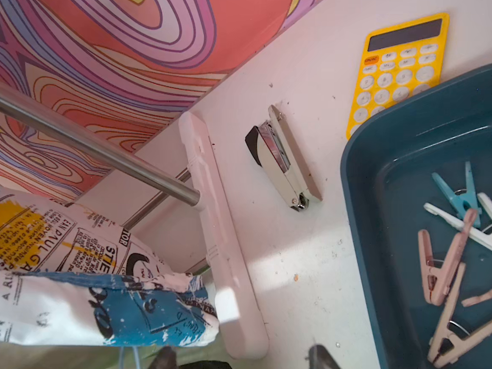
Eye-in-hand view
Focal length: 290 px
Compared to the yellow calculator, does the stapler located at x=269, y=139 lie to the left or the right in this wrist-camera image?
1. right 2. left
2
What horizontal direction, left or right, takes the pink clothespin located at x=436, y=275 to the stapler in this picture?
1. left 2. right
1
does moving the pink clothespin to the stapler mean bringing it closer to the camera or farther from the camera?
1. farther 2. closer
1
is the stapler down or up from the yellow calculator in the frame
1. up 2. down
2
Which way in the image, up or down, should the robot move the pink clothespin to put it at the stapler?
1. up 2. down
1
